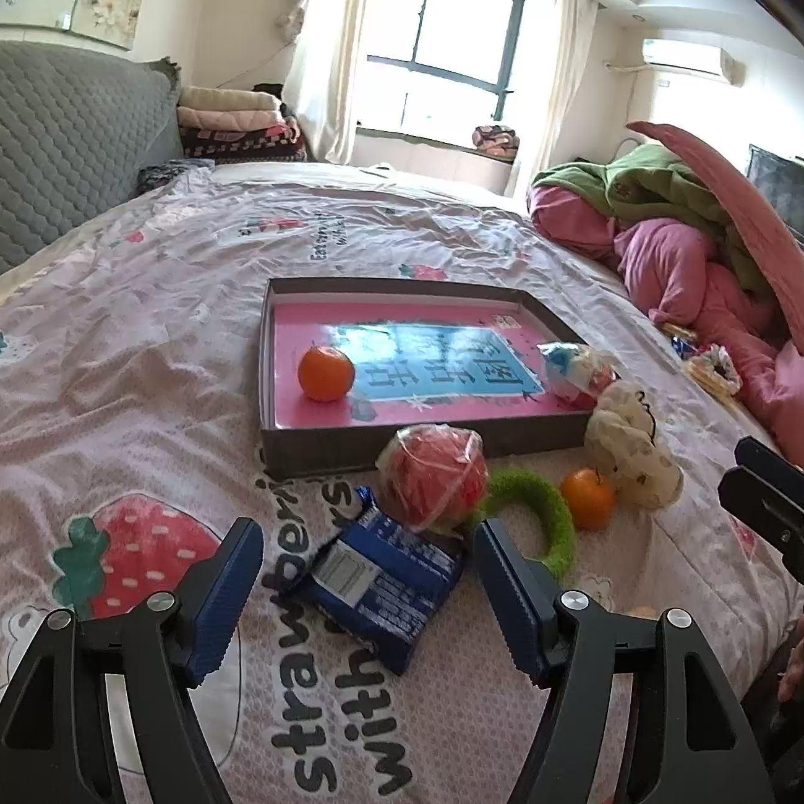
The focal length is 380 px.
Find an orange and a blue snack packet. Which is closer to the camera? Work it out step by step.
Orange: pixel (324, 367), depth ≈ 25.2 cm
Blue snack packet: pixel (379, 579), depth ≈ 15.6 cm
Comparison: 15.6 < 25.2
Closer: blue snack packet
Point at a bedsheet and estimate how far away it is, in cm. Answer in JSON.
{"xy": [87, 394], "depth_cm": 23.7}
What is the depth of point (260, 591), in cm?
15.5
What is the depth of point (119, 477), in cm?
18.2
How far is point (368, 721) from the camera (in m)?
0.124
